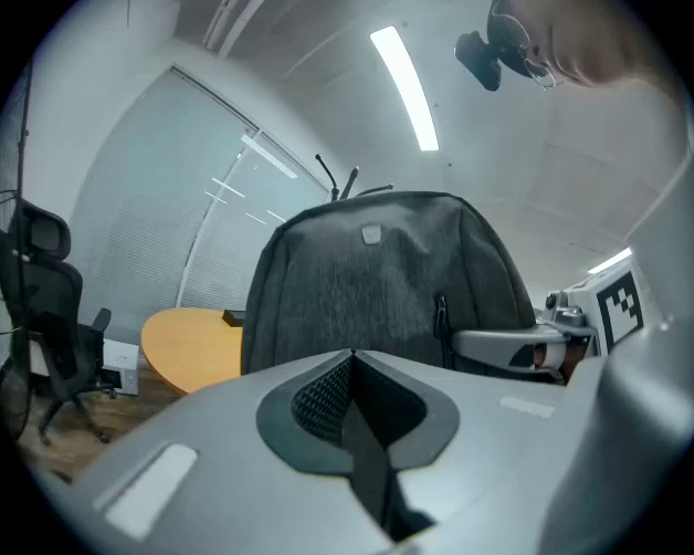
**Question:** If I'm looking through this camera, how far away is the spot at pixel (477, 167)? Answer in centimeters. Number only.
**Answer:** 180.1

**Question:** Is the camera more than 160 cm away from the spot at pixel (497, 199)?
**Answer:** yes

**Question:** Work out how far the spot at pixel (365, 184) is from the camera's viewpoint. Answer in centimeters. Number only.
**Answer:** 231.7

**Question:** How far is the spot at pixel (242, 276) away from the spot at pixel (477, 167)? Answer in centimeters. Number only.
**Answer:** 335.1

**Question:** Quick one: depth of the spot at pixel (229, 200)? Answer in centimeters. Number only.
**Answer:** 111.6

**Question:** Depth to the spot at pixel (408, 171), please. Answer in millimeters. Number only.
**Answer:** 2332

